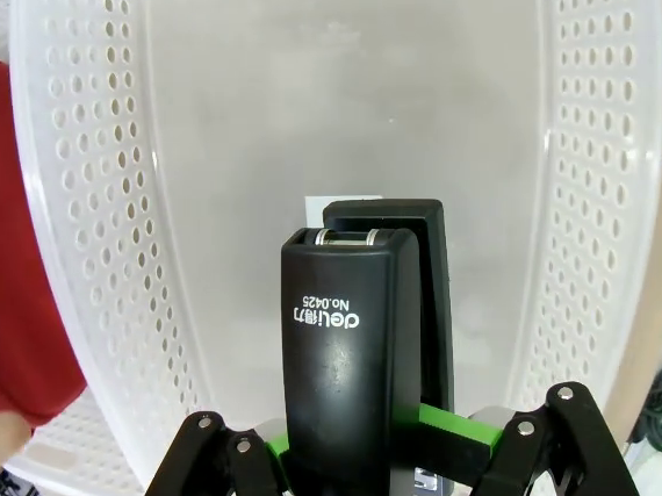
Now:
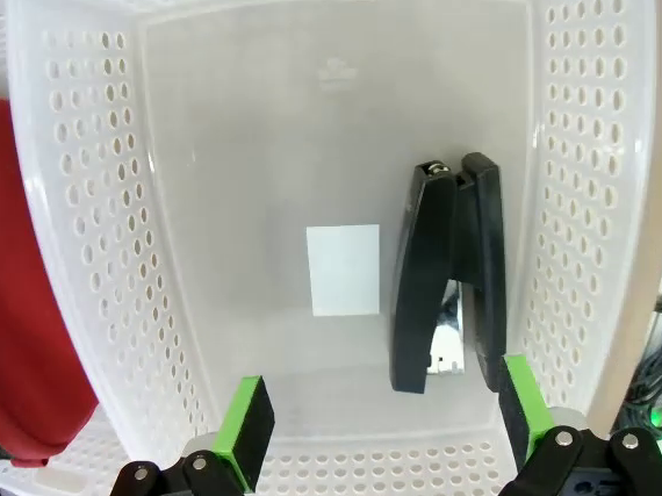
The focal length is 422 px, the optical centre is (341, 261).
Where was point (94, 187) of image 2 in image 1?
[92, 173]
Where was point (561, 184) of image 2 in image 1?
[573, 182]
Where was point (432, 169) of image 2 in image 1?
moved
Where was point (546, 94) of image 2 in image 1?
[557, 88]
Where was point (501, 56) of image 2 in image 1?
[512, 47]
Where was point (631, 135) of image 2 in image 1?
[642, 127]
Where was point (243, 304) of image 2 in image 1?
[242, 297]
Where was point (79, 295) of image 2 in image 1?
[71, 277]
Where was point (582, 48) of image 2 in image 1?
[592, 37]
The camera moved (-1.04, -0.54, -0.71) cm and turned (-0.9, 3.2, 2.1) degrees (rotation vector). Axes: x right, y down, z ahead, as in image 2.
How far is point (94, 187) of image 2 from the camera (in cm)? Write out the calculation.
Same point in image 1: (92, 173)
Lens distortion: too large to triangulate
Estimated depth ≈ 14.9 cm
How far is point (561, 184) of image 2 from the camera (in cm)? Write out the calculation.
Same point in image 1: (573, 182)
Lens distortion: too large to triangulate
Estimated depth ≈ 16.6 cm
